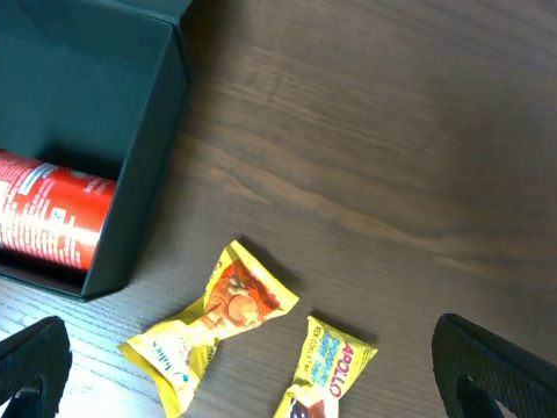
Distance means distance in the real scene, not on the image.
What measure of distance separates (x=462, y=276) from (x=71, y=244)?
29.6cm

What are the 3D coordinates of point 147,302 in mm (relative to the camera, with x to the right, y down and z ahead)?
(-102, 73, 287)

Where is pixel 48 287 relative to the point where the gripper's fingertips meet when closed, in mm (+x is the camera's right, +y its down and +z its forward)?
(-126, 11, 113)

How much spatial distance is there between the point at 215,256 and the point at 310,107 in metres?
0.149

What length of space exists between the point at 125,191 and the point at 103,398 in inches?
6.53

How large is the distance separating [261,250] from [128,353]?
0.124 m

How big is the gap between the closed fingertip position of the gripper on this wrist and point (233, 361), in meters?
0.213

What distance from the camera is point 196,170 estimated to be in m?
0.305

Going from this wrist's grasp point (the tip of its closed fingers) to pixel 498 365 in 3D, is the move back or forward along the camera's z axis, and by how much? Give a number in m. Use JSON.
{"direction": "back", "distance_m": 0.019}

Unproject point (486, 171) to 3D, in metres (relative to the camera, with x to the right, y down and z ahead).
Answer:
(0.177, -0.032, 0.336)

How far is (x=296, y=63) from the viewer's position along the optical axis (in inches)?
12.92

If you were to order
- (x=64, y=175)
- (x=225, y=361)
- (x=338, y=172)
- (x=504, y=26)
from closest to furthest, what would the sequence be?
(x=64, y=175)
(x=225, y=361)
(x=338, y=172)
(x=504, y=26)

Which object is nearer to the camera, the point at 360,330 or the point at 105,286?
the point at 105,286

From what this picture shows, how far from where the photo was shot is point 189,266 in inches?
11.59

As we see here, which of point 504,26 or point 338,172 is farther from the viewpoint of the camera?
point 504,26

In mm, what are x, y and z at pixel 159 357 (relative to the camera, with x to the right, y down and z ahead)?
(-82, 102, 252)

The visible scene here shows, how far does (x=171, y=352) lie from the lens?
25.0 centimetres

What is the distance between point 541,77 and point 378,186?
0.183 m

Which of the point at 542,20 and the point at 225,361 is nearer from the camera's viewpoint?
the point at 225,361

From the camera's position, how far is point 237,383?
0.287 meters

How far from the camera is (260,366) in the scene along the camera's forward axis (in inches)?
11.47

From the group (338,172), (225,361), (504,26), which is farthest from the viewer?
(504,26)

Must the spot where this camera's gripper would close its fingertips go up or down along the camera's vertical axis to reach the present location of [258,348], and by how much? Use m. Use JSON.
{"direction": "down", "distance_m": 0.074}

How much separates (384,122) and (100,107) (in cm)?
24.0

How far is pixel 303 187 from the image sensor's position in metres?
0.314

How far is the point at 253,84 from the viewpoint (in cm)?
32.1

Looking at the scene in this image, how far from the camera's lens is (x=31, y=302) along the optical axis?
275 mm
